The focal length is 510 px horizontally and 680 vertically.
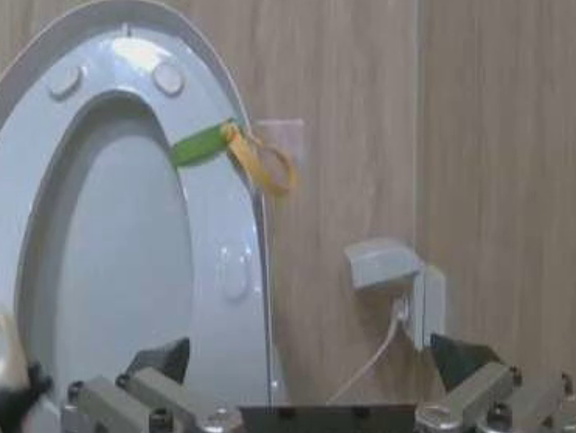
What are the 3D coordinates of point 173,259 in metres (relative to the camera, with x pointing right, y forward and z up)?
(-0.146, 0.640, -0.041)

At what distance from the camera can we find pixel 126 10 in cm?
65.3

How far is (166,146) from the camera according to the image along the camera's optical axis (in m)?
0.644

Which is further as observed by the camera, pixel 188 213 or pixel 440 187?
pixel 440 187

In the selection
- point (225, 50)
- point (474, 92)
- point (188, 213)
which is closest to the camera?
point (188, 213)

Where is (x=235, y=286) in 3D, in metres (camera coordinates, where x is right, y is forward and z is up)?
(-0.060, 0.575, -0.059)

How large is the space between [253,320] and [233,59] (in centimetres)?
46.9

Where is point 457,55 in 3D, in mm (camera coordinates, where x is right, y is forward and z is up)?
(261, 769, 188)

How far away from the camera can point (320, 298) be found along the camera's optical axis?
0.965 m

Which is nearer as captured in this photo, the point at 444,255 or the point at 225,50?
the point at 444,255

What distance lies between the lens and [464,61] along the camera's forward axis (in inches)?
29.31

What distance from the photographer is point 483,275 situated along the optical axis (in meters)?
0.699

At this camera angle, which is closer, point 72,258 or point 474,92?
point 72,258

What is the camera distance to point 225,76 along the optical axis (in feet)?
2.065

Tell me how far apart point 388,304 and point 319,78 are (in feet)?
1.154

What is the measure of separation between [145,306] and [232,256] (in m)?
0.140

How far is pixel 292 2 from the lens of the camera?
92.2cm

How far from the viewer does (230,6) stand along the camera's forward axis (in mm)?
914

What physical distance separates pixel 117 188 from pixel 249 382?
0.253 m

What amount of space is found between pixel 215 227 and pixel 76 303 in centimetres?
19.8

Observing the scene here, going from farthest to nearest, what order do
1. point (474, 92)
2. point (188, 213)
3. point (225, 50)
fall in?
1. point (225, 50)
2. point (474, 92)
3. point (188, 213)

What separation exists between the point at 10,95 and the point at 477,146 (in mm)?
621

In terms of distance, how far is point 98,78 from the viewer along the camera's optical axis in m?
0.620
